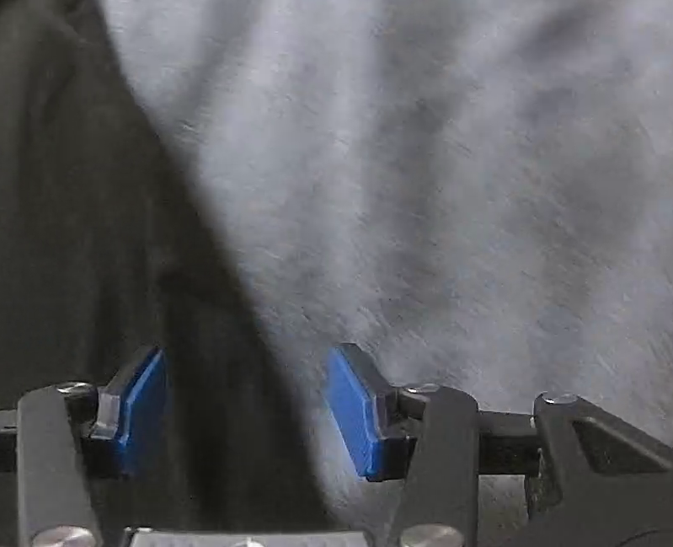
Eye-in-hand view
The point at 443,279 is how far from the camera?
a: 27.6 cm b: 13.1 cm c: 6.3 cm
b
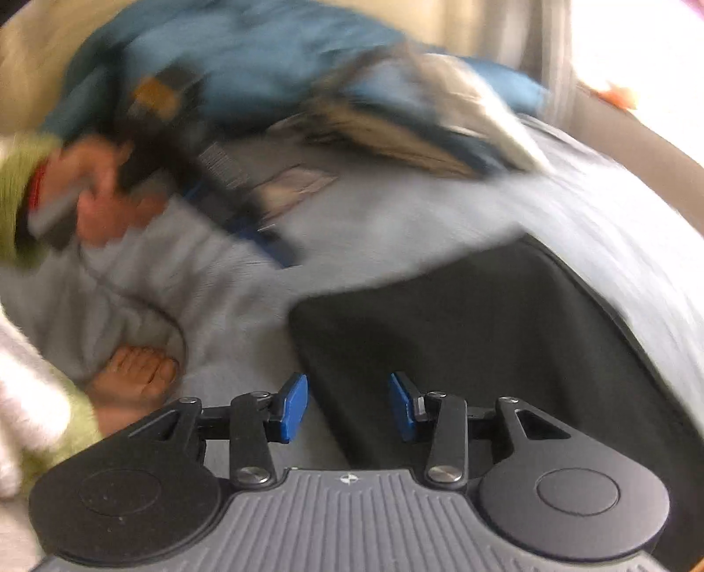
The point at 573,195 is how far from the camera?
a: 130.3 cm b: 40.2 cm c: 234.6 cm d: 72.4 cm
b
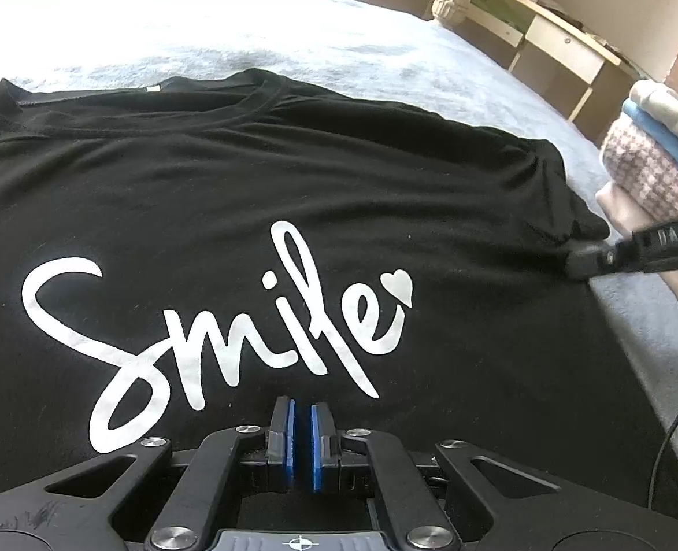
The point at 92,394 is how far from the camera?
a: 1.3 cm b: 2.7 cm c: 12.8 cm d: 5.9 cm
c
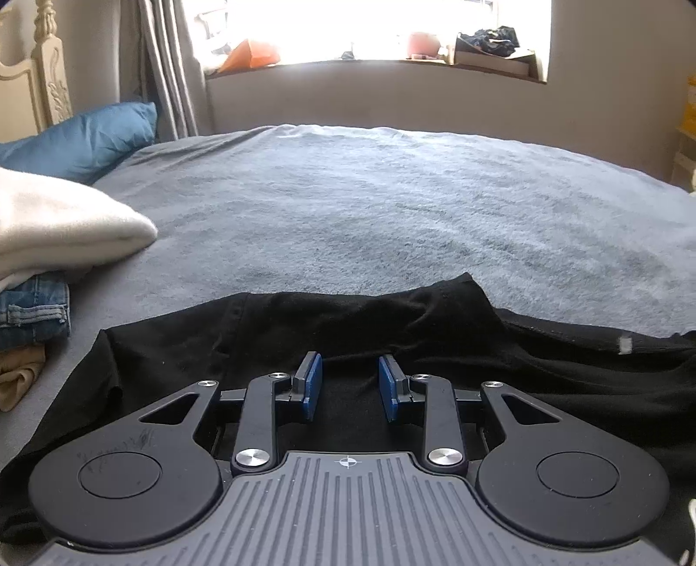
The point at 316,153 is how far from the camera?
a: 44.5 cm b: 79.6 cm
a
